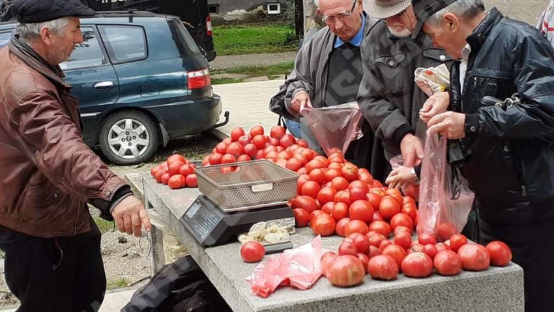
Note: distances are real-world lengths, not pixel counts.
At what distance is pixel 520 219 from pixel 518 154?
0.28 m

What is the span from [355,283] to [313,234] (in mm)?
545

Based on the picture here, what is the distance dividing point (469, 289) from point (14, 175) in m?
1.92

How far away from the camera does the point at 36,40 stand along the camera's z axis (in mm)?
3047

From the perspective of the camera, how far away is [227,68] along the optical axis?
57.3 feet

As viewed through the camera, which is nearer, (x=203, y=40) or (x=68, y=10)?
(x=68, y=10)

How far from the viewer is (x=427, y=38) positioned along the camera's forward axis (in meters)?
3.61

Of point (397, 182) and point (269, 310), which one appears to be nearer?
point (269, 310)

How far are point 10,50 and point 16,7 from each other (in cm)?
21

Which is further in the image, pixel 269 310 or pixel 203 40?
pixel 203 40

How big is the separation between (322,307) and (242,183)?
74cm

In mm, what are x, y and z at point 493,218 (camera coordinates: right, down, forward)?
(878, 253, 2877)

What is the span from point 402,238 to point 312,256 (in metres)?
0.34

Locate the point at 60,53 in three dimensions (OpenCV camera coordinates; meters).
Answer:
(-0.95, -0.45, 3.11)

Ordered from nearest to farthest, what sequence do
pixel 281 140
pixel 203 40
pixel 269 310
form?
1. pixel 269 310
2. pixel 281 140
3. pixel 203 40

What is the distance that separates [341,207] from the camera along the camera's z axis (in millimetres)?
2881

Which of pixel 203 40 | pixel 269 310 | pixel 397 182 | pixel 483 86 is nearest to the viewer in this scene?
pixel 269 310

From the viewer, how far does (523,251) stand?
9.37 ft

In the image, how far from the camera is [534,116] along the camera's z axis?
2.45m

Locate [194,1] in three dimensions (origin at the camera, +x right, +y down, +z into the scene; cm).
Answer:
(-156, -293, 1347)

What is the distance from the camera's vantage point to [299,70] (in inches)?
171

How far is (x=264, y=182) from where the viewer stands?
2.82m

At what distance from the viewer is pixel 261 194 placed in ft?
9.25
